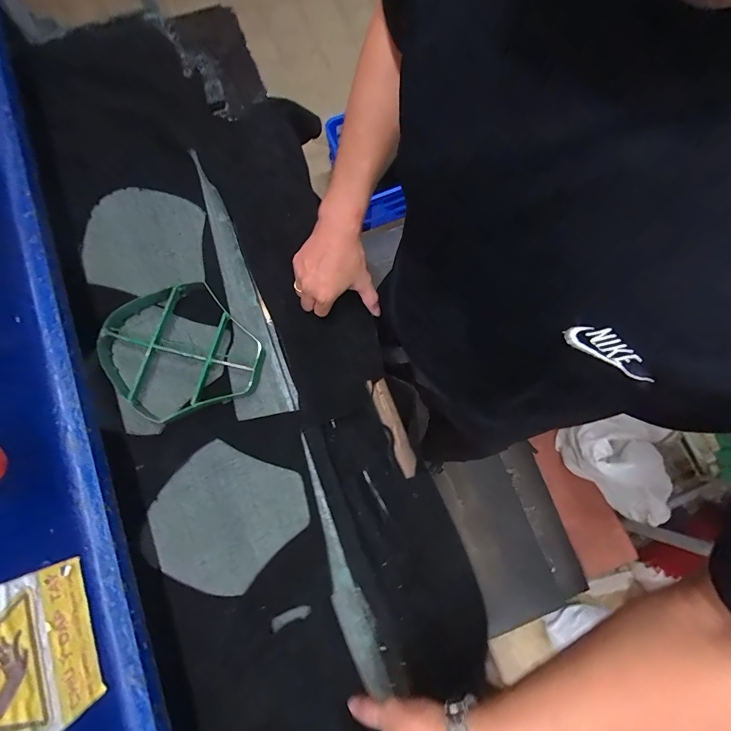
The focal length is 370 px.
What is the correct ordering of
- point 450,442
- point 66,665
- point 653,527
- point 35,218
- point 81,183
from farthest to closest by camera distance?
1. point 653,527
2. point 450,442
3. point 81,183
4. point 35,218
5. point 66,665

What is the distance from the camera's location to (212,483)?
1.709ft

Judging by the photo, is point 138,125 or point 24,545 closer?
point 24,545

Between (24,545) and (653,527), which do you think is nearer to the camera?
(24,545)

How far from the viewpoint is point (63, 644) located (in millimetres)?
334

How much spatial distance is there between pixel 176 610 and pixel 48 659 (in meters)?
0.170

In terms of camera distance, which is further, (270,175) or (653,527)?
(653,527)

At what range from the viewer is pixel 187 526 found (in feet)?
1.663

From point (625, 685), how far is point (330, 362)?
452 millimetres

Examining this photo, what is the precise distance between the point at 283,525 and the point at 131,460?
9.10 inches

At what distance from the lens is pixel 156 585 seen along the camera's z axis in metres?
0.483

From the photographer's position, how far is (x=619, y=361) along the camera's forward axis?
0.662 ft

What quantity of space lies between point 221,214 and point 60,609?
538mm

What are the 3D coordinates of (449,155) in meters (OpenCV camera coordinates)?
(0.054, -0.136, 0.240)

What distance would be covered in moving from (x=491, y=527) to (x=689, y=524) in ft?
2.851

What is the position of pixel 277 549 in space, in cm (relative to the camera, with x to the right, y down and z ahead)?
(-12.0, 25.1, 50.8)

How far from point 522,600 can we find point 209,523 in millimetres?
1293

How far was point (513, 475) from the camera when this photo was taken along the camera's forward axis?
1458 millimetres

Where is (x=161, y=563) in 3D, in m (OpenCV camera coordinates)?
(-0.270, 0.262, 0.493)

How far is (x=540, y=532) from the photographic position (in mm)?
1411

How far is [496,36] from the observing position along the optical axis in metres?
0.185

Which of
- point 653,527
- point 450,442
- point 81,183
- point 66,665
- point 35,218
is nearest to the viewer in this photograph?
point 66,665

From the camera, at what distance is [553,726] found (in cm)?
28.8
